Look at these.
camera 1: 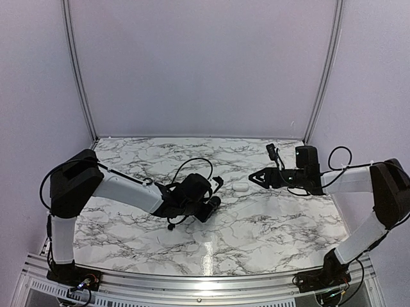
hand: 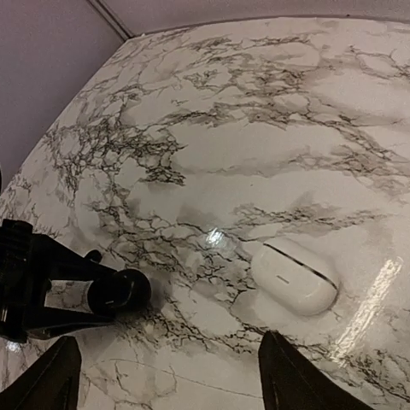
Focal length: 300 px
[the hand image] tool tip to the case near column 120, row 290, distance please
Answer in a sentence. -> From the fingertips, the distance to the case near column 120, row 290 comes to 5.8 inches.
